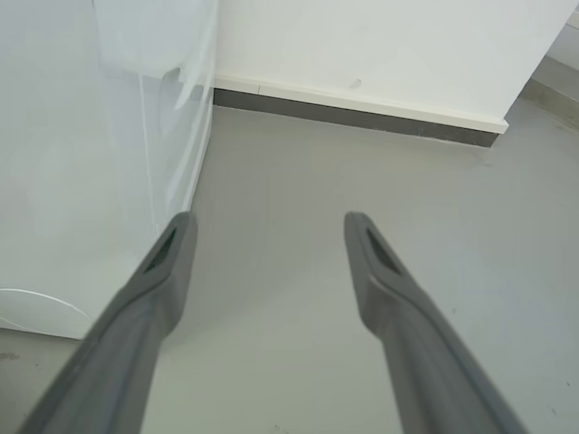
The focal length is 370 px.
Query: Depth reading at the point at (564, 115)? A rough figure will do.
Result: around 115 cm
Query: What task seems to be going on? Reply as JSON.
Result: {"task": "unclear", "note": "the gripper is open and empty above a bare floor"}
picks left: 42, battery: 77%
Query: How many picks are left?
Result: There are 42 picks left.
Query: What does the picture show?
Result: Two grey gripper fingers point over a plain grey floor, with a white wall behind and a large white, plastic-covered object on the left.
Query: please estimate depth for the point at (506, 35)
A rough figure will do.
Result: around 76 cm
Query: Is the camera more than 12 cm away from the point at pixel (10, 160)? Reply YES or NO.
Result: YES
